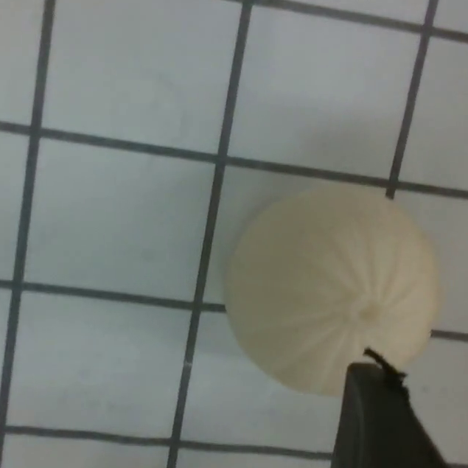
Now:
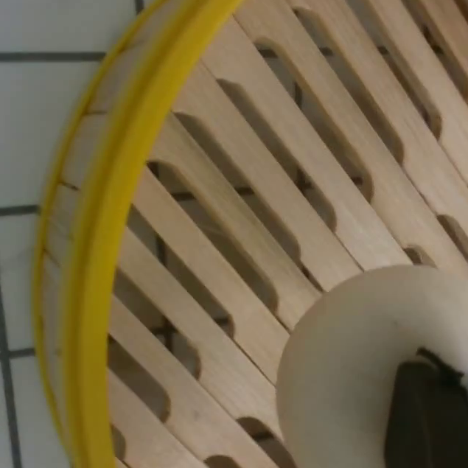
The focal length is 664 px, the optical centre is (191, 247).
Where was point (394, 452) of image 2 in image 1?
on the gripper
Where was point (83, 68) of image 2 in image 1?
out of view
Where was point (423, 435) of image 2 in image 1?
on the gripper
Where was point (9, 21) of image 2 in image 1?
out of view
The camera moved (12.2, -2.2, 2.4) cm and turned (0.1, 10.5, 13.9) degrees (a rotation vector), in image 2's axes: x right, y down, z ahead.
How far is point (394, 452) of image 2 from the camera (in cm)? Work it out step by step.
Match in image 1: it moves with the camera, so can't triangulate
Depth by eye ≈ 10.9 cm
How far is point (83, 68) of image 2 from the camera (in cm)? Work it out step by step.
Match in image 1: out of view, so can't triangulate
Depth by eye ≈ 19.1 cm
